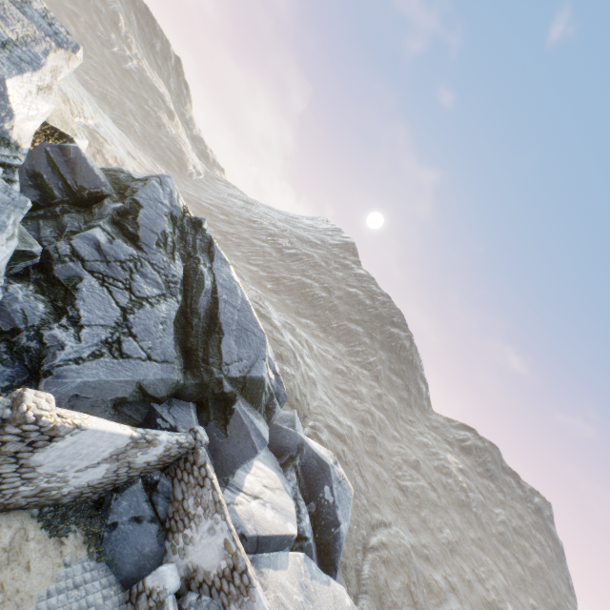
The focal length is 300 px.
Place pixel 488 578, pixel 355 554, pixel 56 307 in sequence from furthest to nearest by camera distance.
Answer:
pixel 488 578
pixel 355 554
pixel 56 307

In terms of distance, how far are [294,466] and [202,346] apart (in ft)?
31.3

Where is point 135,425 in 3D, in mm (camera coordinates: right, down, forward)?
(-6253, 4457, 11273)

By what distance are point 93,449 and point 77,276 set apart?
18.6 feet

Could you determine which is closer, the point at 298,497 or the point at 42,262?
the point at 42,262

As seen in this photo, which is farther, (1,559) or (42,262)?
(42,262)

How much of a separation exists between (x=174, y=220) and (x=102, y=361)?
836cm

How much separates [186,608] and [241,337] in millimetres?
9589

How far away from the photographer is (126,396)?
1016 cm

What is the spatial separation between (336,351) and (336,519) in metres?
59.5

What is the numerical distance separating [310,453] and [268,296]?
57.6 m

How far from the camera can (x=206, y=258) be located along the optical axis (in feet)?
51.4

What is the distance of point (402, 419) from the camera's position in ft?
249

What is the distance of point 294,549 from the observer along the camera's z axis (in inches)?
558

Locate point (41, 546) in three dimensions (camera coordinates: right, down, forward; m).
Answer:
(-6.37, 5.84, 7.37)

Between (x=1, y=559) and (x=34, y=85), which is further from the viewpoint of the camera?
(x=34, y=85)

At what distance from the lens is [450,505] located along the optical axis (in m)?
58.9

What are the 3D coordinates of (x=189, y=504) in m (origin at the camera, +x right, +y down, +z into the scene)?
(-3.75, 6.46, 9.87)

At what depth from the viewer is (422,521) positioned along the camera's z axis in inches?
1843

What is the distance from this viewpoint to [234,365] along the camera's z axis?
1411cm

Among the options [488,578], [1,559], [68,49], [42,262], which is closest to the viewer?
[1,559]

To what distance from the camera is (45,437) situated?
606 cm

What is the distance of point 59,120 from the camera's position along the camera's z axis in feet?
46.4
